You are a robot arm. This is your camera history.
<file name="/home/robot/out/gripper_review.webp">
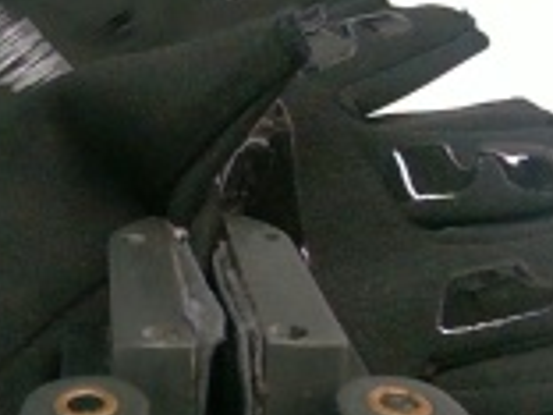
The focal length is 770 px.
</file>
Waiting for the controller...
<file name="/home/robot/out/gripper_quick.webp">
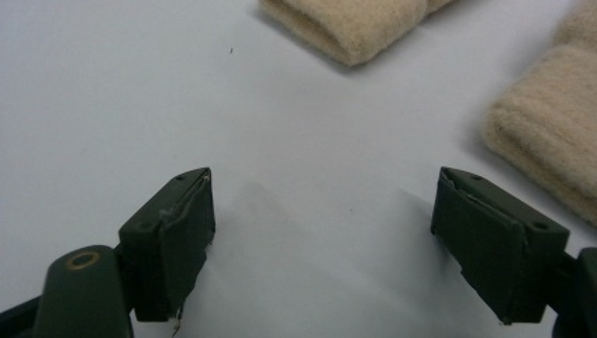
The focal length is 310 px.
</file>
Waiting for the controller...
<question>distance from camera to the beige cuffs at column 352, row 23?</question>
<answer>approximately 5.1 inches</answer>
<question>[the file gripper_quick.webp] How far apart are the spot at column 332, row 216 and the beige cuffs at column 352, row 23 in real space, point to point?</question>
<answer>approximately 3.2 inches</answer>
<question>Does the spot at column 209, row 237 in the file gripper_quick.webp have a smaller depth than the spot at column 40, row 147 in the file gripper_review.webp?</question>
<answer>yes</answer>
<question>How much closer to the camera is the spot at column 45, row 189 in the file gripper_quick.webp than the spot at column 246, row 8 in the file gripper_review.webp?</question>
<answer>5.8 inches</answer>
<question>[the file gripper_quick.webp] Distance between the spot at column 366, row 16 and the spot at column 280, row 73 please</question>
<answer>approximately 1.7 inches</answer>
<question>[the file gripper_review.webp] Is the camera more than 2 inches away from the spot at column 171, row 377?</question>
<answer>yes</answer>
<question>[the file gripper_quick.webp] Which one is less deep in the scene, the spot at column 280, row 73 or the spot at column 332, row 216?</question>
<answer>the spot at column 332, row 216</answer>
